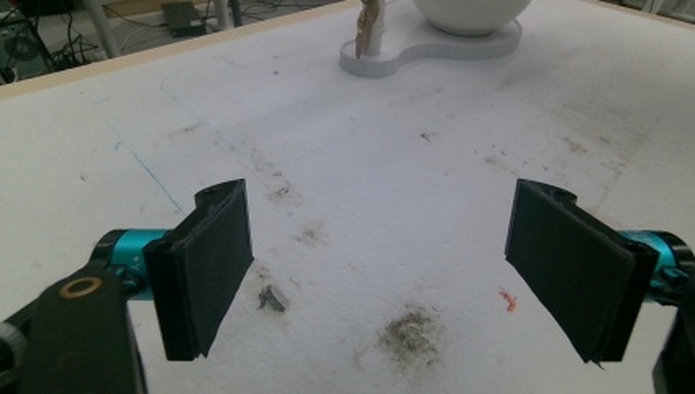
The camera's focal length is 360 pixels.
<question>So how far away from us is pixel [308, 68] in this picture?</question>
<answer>approximately 0.343 m</answer>
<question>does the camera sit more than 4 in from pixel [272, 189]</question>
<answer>yes</answer>
